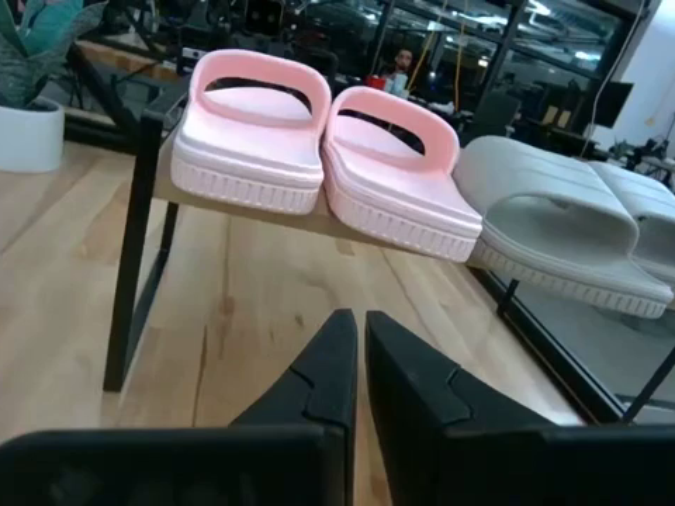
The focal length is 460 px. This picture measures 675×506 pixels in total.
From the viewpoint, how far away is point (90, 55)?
1531 mm

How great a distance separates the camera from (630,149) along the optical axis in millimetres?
3586

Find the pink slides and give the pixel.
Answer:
[311,141]

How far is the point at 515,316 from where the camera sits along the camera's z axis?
0.557 m

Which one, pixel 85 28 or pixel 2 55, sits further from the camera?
pixel 85 28

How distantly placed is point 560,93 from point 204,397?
4.888 metres

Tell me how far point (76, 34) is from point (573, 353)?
65.8cm

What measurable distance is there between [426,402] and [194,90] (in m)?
0.279

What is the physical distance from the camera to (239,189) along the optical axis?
0.203m

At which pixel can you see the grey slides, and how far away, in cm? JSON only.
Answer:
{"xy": [596, 231], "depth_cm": 27.7}

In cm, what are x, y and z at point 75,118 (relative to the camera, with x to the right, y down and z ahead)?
(-41.1, -21.0, 70.2)

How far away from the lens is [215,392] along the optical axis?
0.317 meters

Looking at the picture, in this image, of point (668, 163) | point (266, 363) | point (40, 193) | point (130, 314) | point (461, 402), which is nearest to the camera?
point (461, 402)

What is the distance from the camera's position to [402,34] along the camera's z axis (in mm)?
4393

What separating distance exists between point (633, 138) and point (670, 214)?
14.558ft

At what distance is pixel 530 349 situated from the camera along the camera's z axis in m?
0.517

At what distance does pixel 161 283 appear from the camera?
1.367 feet

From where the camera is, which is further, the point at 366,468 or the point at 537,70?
the point at 537,70

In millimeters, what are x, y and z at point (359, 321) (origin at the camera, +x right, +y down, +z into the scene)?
(21, 68, 458)
